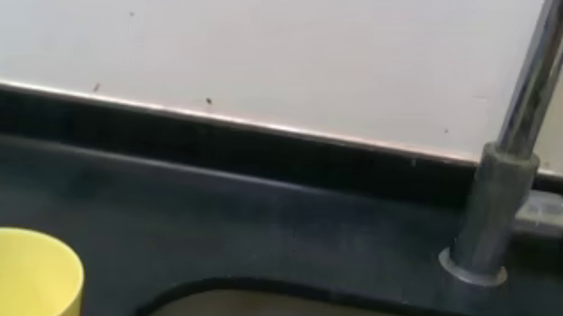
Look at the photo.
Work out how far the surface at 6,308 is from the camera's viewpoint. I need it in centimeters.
25.8 cm.
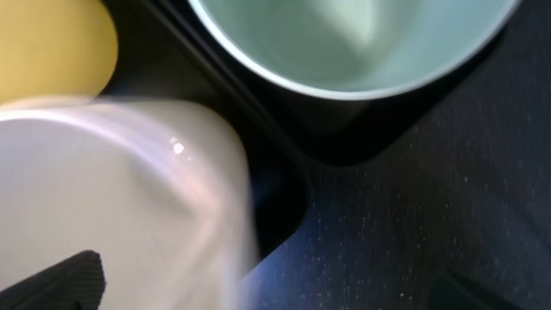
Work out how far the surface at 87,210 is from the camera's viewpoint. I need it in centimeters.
16.1 cm.
